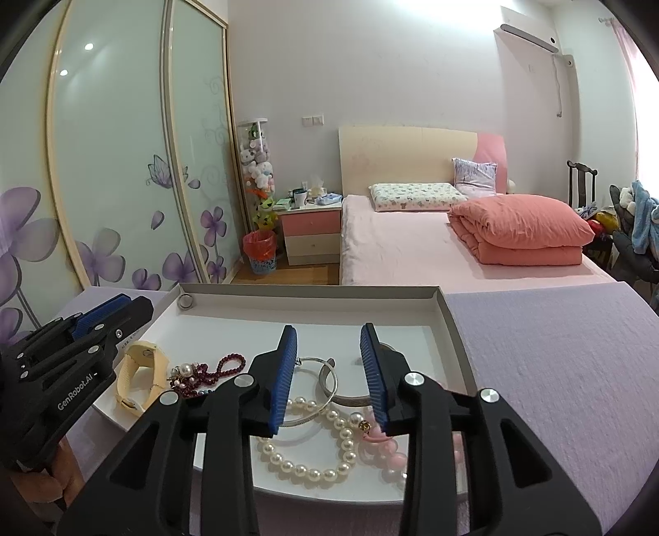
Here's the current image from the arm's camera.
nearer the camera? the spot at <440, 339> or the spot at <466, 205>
Looks like the spot at <440, 339>.

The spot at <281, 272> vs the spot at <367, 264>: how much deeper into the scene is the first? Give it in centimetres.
It's 89.0cm farther away.

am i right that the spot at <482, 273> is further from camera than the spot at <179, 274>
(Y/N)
N

